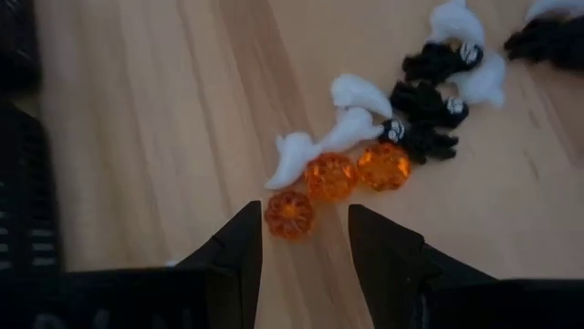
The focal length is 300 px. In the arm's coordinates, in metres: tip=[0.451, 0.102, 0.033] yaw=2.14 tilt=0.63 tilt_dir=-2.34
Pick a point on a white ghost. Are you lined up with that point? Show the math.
White ghost: pixel (356, 92)
Going straight down, the gripper lands at: (326, 224)
Offset right in the picture ≈ 0.016 m
Offset up in the picture ≈ 0.057 m
Picture right, in the arm's axes = (cos(yaw), sin(yaw)) = (cos(2.14), sin(2.14)) = (-0.539, 0.842)
Picture up, in the arm's axes = (-sin(yaw), cos(yaw)) = (-0.842, -0.539)
Move = offset right × picture right + offset up × picture up = 0.016 × (-0.539, 0.842) + 0.057 × (-0.842, -0.539) = (-0.057, -0.017) m
New position = tip + move = (0.451, 0.102) + (-0.057, -0.017) = (0.394, 0.085) m
Distance to move = √((-0.057)² + (-0.017)²) = 0.059 m
Lined up (within 0.02 m)? 0.059 ≥ 0.02, so no
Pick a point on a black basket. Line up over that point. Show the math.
Black basket: pixel (29, 229)
Going straight down, the gripper lands at: (326, 224)
Offset right in the picture ≈ -0.129 m
Offset up in the picture ≈ -0.003 m
Picture right, in the arm's axes = (cos(yaw), sin(yaw)) = (cos(2.14), sin(2.14)) = (-0.539, 0.842)
Picture up, in the arm's axes = (-sin(yaw), cos(yaw)) = (-0.842, -0.539)
Move = offset right × picture right + offset up × picture up = -0.129 × (-0.539, 0.842) + (-0.003) × (-0.842, -0.539) = (0.072, -0.107) m
New position = tip + move = (0.451, 0.102) + (0.072, -0.107) = (0.523, -0.005) m
Distance to move = √(0.072² + (-0.107)²) = 0.129 m
Already lined up (within 0.02 m)? 0.129 ≥ 0.02, so no
